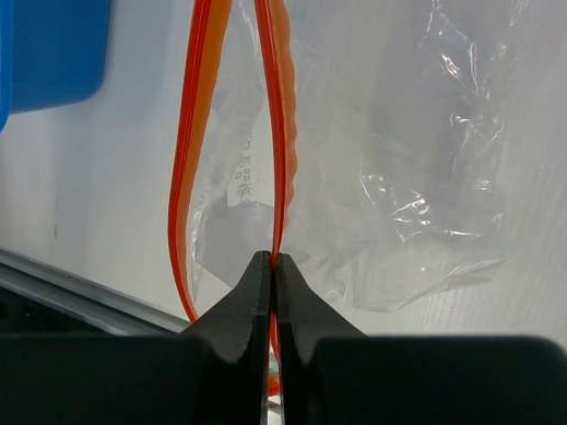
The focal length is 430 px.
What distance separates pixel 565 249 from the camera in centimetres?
28.3

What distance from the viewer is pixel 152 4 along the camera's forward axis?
351 mm

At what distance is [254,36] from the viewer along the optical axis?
32.2 centimetres

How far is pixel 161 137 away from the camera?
376mm

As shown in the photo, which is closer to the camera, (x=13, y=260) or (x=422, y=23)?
(x=422, y=23)

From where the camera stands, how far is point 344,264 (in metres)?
0.341

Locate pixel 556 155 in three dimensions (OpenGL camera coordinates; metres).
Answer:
(0.175, 0.036, -0.273)

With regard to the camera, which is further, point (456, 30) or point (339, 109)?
point (339, 109)

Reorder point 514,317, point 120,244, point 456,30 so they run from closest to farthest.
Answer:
point 456,30 → point 514,317 → point 120,244

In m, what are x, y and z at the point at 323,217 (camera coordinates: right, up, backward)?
(0.032, -0.004, -0.338)

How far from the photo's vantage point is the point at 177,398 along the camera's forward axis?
0.104ft

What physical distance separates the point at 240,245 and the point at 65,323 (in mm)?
246

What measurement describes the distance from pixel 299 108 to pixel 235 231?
11.6 centimetres

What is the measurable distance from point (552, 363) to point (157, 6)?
1.267 ft

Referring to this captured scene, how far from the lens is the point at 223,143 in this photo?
0.351m

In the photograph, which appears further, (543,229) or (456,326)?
(456,326)

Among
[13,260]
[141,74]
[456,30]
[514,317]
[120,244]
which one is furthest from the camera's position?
[13,260]

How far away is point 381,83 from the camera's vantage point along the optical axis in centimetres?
30.1

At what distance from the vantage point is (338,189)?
0.329 meters

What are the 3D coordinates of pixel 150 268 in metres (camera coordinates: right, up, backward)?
(-0.129, -0.054, -0.413)

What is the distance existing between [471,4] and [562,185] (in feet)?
0.426

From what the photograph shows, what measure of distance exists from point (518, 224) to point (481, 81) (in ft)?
0.325

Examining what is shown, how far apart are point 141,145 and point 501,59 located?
0.294 metres
